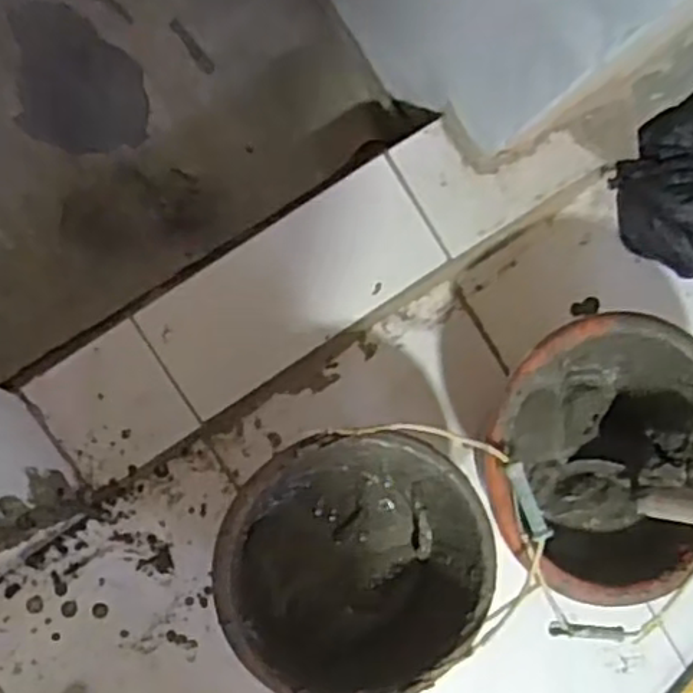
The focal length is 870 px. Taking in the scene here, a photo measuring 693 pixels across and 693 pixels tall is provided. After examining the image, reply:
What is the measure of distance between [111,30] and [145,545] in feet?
2.16

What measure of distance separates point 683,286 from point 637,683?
505mm

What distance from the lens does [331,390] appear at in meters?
1.05

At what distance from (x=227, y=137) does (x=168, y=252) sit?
0.17m

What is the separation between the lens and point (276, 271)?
3.382 feet

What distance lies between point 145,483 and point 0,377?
27.3 centimetres

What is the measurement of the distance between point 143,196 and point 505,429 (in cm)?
57.3

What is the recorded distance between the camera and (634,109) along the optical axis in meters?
1.03

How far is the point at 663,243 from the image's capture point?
3.610ft

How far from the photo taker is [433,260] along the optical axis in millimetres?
1061

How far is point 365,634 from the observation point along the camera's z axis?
100.1 cm

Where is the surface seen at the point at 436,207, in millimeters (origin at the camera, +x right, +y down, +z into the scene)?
(107, -160, 1098)

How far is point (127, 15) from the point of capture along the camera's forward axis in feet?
3.87

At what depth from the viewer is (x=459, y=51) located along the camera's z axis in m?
1.00

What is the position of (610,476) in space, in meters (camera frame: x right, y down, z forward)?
(0.298, 0.152, 0.982)

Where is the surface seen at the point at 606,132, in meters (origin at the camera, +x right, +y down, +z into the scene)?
(0.300, -0.239, 1.073)

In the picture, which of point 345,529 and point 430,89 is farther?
point 430,89

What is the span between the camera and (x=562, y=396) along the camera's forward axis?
99.2cm

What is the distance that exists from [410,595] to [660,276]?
504 millimetres
